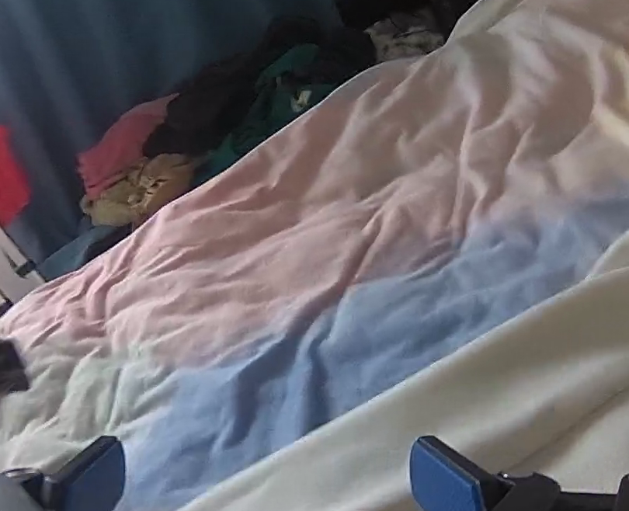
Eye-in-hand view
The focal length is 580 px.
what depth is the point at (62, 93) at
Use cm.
Roughly 143.7 centimeters from the viewpoint.
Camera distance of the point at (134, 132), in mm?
It's 1390 millimeters away.
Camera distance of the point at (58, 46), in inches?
That's 55.1 inches.
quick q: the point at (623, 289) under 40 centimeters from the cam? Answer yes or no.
Yes
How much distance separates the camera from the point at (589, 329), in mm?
It's about 249 millimeters away.
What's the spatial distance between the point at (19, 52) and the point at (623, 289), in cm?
Approximately 156.8 centimeters.
